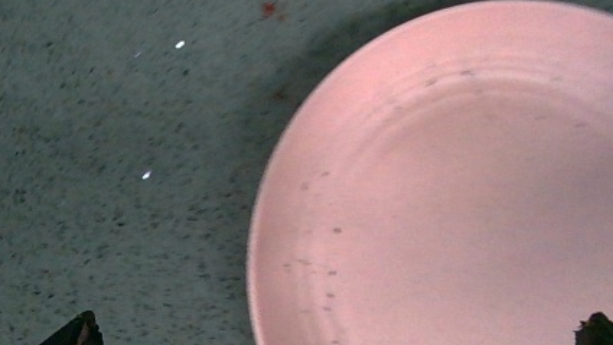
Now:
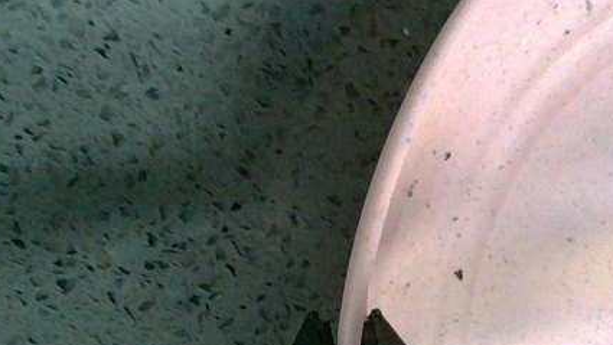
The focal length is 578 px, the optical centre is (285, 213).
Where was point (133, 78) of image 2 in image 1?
[187, 140]
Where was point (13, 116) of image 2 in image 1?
[140, 155]
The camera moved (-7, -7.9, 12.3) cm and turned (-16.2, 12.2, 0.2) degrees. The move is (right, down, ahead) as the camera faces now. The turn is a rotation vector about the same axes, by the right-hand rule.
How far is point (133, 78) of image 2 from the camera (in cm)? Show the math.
Same point in image 1: (187, 140)
Lens distortion: small
With the camera's turn undone = (187, 140) rotated by (16.2, -12.2, -0.2) degrees = (38, -48)
Parallax in y = -48 - 78 = -126 px
Pixels from centre = -48 - 213 = -261 px
Depth = (focal length × move down - pixels from centre × move ahead) / parallax = (578 × (-7.9) - (-261) × 12.3) / (-126) = (-4566.2 - (-3210.3)) / (-126) = -1355.9 / (-126) = 10.8 cm
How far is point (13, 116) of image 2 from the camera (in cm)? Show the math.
Same point in image 1: (140, 155)
Lens distortion: small
With the camera's turn undone = (140, 155) rotated by (16.2, -12.2, -0.2) degrees = (-19, -33)
Parallax in y = -33 - 116 = -149 px
Pixels from centre = -33 - 213 = -246 px
Depth = (focal length × move down - pixels from centre × move ahead) / parallax = (578 × (-7.9) - (-246) × 12.3) / (-149) = (-4566.2 - (-3025.8)) / (-149) = -1540.4 / (-149) = 10.3 cm
